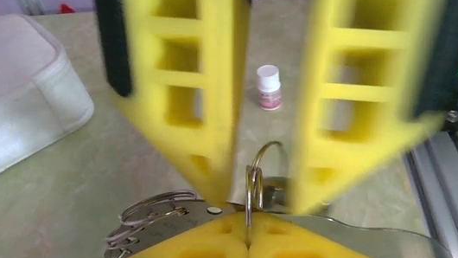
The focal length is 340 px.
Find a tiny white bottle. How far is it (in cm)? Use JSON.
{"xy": [268, 85], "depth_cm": 39.9}
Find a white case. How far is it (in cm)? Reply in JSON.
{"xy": [28, 98], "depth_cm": 37.7}
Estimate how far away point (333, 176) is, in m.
0.076
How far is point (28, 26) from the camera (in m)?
0.475
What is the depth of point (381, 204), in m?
0.306
